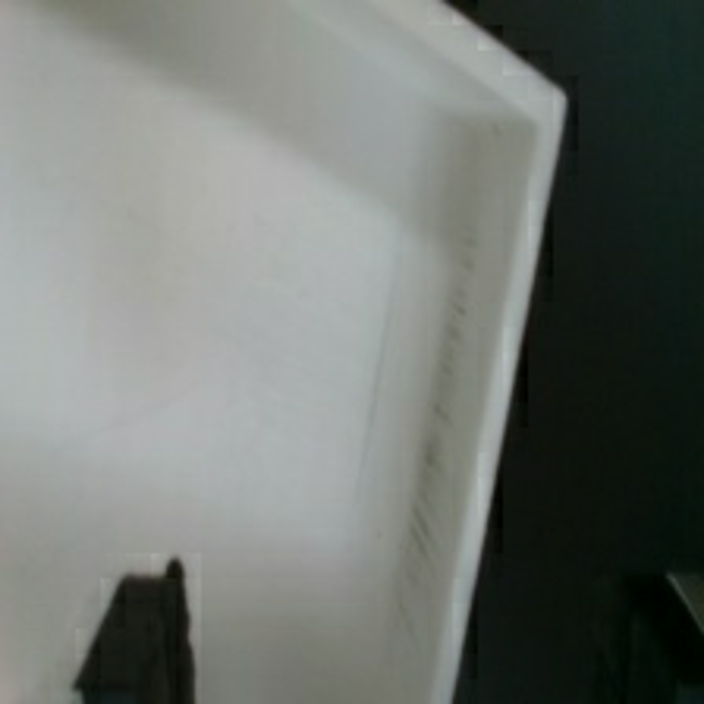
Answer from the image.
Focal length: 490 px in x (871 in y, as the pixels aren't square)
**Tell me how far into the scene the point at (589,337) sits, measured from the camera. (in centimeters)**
14.4

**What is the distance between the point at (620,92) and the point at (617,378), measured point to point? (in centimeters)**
4.6

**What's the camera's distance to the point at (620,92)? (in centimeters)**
13.7

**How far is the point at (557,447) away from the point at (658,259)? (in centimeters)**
4.3

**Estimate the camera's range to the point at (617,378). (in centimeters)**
14.7

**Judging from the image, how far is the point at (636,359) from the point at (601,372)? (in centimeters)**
1.1

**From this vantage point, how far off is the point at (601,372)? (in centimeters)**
14.6

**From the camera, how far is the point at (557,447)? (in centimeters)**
14.6

